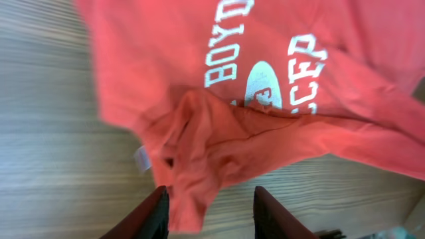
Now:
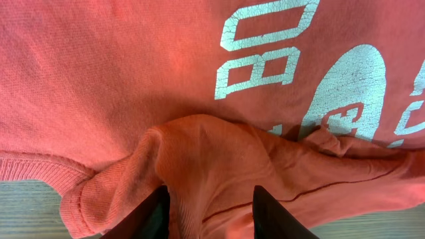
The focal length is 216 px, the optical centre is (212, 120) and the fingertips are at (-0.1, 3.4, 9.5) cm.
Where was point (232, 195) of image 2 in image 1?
[218, 136]
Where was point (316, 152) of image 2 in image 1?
[253, 111]
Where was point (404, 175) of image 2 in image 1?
[300, 125]
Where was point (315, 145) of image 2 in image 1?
[252, 108]
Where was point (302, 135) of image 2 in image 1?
[246, 104]
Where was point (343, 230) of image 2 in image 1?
[290, 182]
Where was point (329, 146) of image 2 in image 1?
[259, 108]
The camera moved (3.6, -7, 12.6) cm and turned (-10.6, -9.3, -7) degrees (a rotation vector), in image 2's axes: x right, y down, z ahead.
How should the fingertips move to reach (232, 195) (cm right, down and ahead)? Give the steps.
In image 1: (218, 136)
Lens distortion: small
Without the rotation = (218, 136) rotated by (10.6, 9.3, 7) degrees = (254, 99)
Disparity in y = 99 - 195 = -96 px
Pixels from centre = 99 - 120 = -21 px
Depth = (focal length * move down - pixels from centre * move ahead) / disparity = (216 * (-7) - (-21) * 12.6) / (-96) = (-1512 - (-264.6)) / (-96) = -1247.4 / (-96) = 13.0 cm
Right of the camera = (x - centre x) * depth / focal length = (232 - 212) * 13.0 / 216 = 1.2 cm
Down from the camera = (y - centre y) * depth / focal length = (195 - 120) * 13.0 / 216 = 4.5 cm
From the fingertips = (right, down, depth) - fingertips = (1.2, 4.5, 13.0) - (-0.1, 3.4, 9.5) = (1.3, 1.1, 3.5) cm
If I closed now, would that point be between the fingertips? no
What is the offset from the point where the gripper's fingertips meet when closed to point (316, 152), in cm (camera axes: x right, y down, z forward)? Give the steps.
In image 1: (253, 111)
Lens distortion: small
Without the rotation = (253, 111) rotated by (10.6, 9.3, 7) degrees = (296, 77)
Disparity in y = 77 - 152 = -75 px
Pixels from centre = 77 - 120 = -43 px
Depth = (focal length * move down - pixels from centre * move ahead) / disparity = (216 * (-7) - (-43) * 12.6) / (-75) = (-1512 - (-541.8)) / (-75) = -970.2 / (-75) = 12.9 cm
Right of the camera = (x - centre x) * depth / focal length = (316 - 212) * 12.9 / 216 = 6.2 cm
Down from the camera = (y - centre y) * depth / focal length = (152 - 120) * 12.9 / 216 = 1.9 cm
From the fingertips = (right, down, depth) - fingertips = (6.2, 1.9, 12.9) - (-0.1, 3.4, 9.5) = (6.3, -1.5, 3.4) cm
If I closed now, would that point be between the fingertips? no
